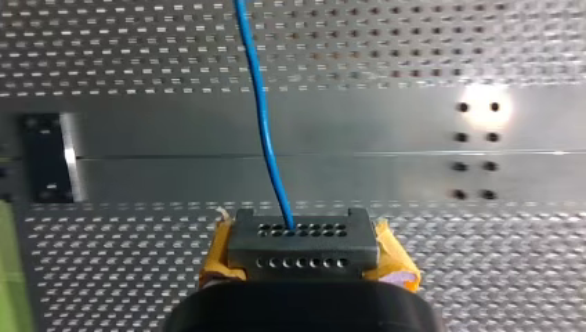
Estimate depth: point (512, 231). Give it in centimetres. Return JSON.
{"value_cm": 44.4}
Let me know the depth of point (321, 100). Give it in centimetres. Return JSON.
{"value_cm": 42.6}
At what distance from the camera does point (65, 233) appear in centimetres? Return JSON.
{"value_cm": 47.7}
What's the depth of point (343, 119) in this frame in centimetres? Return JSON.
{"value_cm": 42.9}
